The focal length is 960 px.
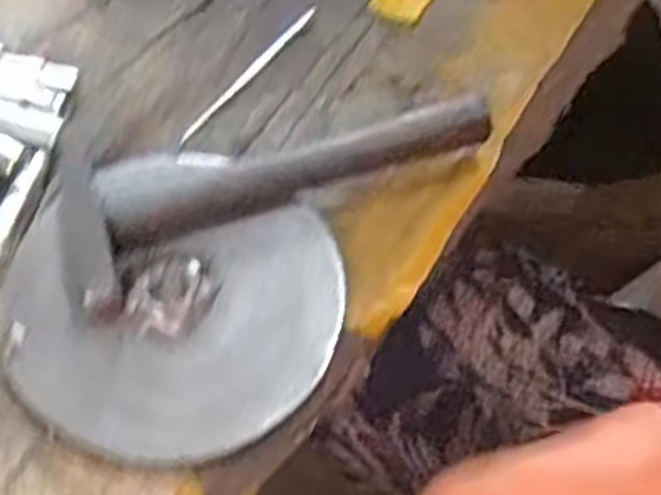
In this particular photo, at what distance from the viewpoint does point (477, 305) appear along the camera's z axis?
0.495 metres

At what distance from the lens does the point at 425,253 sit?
381 mm

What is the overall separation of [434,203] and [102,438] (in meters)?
0.159

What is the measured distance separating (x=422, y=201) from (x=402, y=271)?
31 millimetres

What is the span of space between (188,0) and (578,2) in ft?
0.591

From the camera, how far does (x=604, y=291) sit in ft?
3.039

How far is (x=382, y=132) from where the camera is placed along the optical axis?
392mm

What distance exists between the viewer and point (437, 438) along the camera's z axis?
49.5cm

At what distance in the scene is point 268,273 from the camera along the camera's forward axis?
1.197ft

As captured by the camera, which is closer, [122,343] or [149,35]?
[122,343]

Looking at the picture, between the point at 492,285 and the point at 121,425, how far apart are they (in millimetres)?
238

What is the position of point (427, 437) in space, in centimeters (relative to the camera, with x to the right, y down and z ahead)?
(5.0, 9.8, 49.5)

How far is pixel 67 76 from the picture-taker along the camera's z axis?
419 mm

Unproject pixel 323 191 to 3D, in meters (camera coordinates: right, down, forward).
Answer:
(-0.003, -0.022, 0.385)

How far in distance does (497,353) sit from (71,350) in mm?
231

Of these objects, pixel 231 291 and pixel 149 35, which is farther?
pixel 149 35

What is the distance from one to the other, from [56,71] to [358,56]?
135 millimetres

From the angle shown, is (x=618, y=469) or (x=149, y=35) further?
(x=149, y=35)

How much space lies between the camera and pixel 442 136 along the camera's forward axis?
1.271ft

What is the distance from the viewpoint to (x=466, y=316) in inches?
19.37

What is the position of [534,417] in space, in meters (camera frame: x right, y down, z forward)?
(0.102, 0.085, 0.483)
